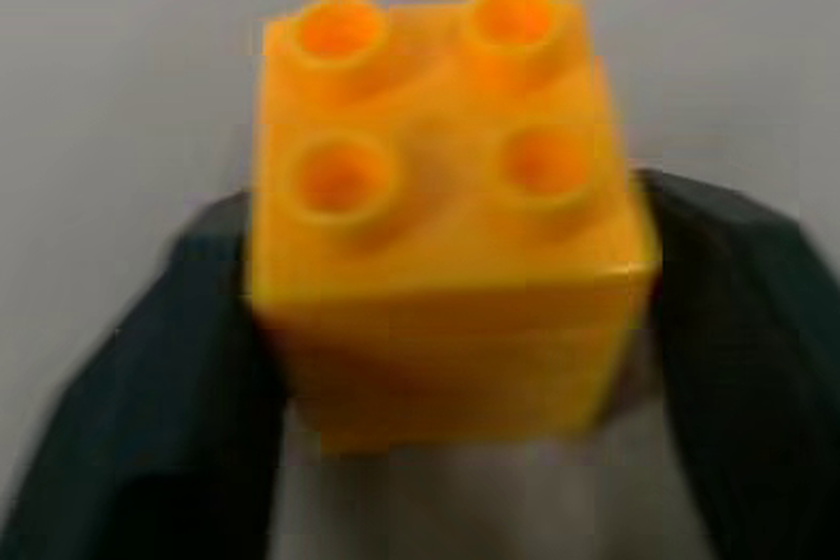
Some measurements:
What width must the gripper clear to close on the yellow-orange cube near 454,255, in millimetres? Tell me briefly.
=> Around 34mm across.
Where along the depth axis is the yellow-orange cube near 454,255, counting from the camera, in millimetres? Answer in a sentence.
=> I'd estimate 71mm.
